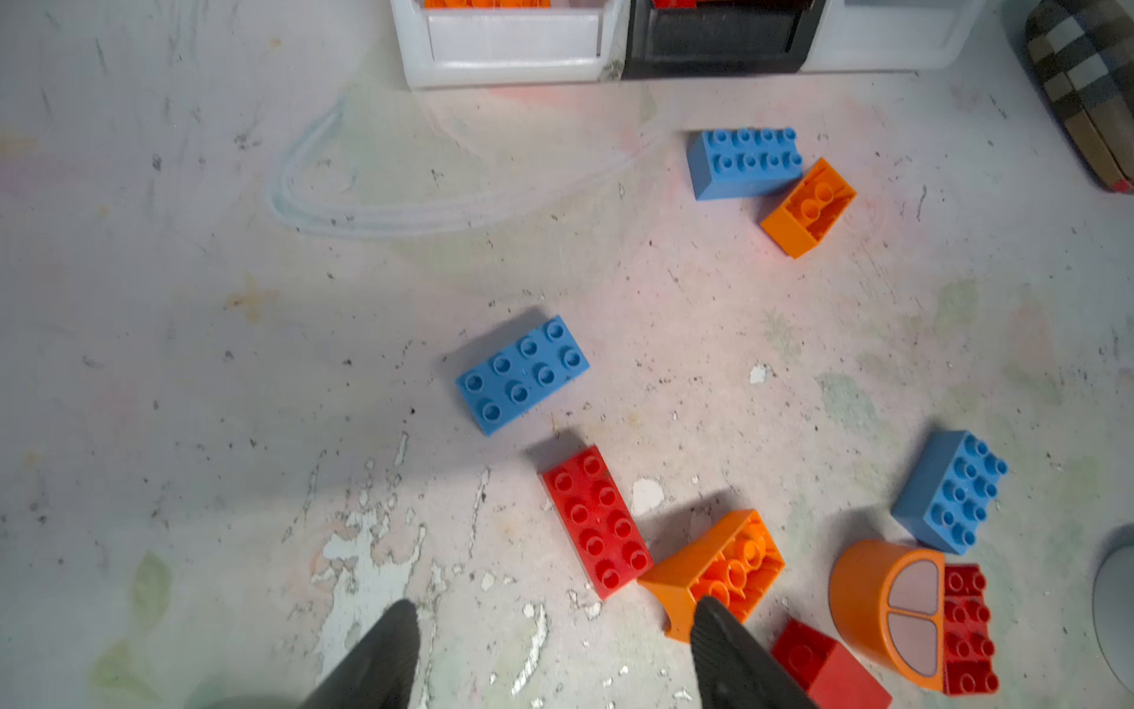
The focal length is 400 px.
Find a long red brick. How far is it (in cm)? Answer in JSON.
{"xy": [596, 522], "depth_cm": 19.6}
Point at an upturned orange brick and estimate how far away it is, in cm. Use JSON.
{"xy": [717, 564], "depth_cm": 20.0}
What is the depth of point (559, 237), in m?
0.24
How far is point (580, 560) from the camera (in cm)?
20.7
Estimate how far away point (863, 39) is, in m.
0.25
